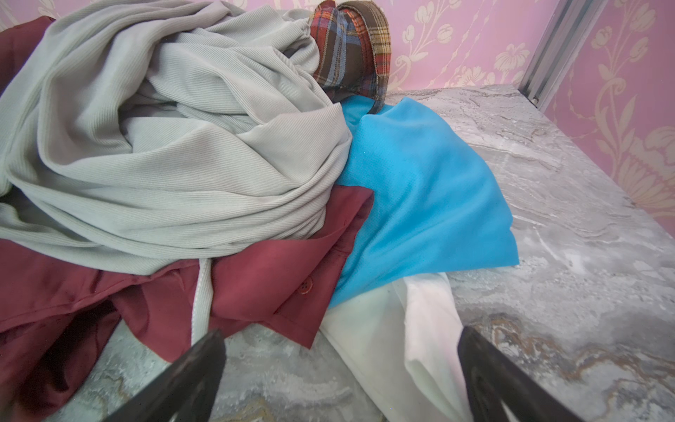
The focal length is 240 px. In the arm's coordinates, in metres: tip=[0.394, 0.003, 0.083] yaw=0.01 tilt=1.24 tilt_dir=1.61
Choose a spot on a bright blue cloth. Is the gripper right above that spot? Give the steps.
Bright blue cloth: pixel (437, 226)
Going straight down, the gripper lands at: (344, 379)
Error right in the picture ≈ 0.067 m
Error up in the picture ≈ 0.073 m
Picture right, in the arm's axes = (cos(yaw), sin(yaw)) = (cos(0.01), sin(0.01)) = (1.000, 0.010)
Picture up, in the arm's axes = (-sin(yaw), cos(yaw)) = (-0.010, 1.000)
Move = error right * picture right + error up * picture up = 0.067 * (1.000, 0.010) + 0.073 * (-0.010, 1.000) = (0.066, 0.074) m
Goal = tip + move = (0.394, 0.003) + (0.066, 0.074) = (0.460, 0.077) m
Length of the move = sqrt(0.066^2 + 0.074^2) = 0.099 m
Lined up (within 0.02 m)? 0.099 >= 0.02, so no
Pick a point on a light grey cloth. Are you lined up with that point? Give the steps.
Light grey cloth: pixel (174, 122)
Going straight down, the gripper lands at: (344, 379)
Error right in the picture ≈ -0.101 m
Error up in the picture ≈ 0.111 m
Picture right, in the arm's axes = (cos(yaw), sin(yaw)) = (cos(0.01), sin(0.01)) = (1.000, 0.010)
Picture up, in the arm's axes = (-sin(yaw), cos(yaw)) = (-0.010, 1.000)
Move = error right * picture right + error up * picture up = -0.101 * (1.000, 0.010) + 0.111 * (-0.010, 1.000) = (-0.102, 0.110) m
Goal = tip + move = (0.394, 0.003) + (-0.102, 0.110) = (0.292, 0.113) m
Length of the move = sqrt((-0.102)^2 + 0.110^2) = 0.150 m
Lined up (within 0.02 m)? 0.150 >= 0.02, so no
